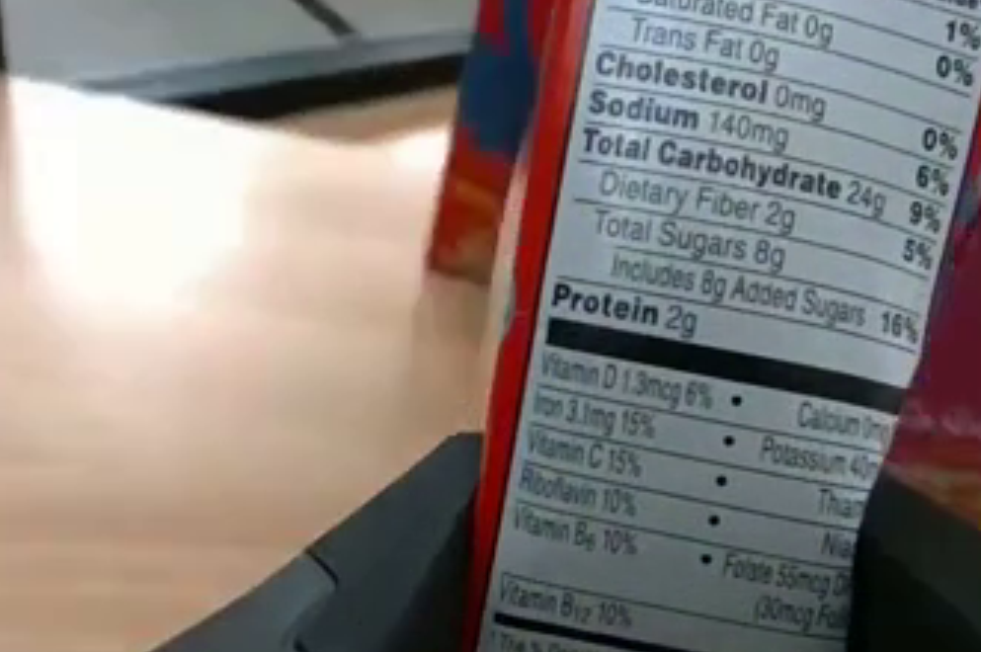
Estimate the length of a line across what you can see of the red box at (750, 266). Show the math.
Real size: about 3.8 cm
Edges: (524, 219), (930, 305)
Size in pixels = sqrt((930 - 524)^2 + (305 - 219)^2) = 415 px
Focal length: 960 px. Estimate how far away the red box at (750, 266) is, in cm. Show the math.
Distance = focal length * real size / size in pixels = 960 * 3.8 / 415 = 8.8 cm
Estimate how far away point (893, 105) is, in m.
0.086
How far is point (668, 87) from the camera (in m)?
0.086
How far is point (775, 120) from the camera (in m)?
0.086
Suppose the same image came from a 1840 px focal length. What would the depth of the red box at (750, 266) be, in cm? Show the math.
Distance = focal length * real size / size in pixels = 1840 * 3.8 / 415 = 16.8 cm
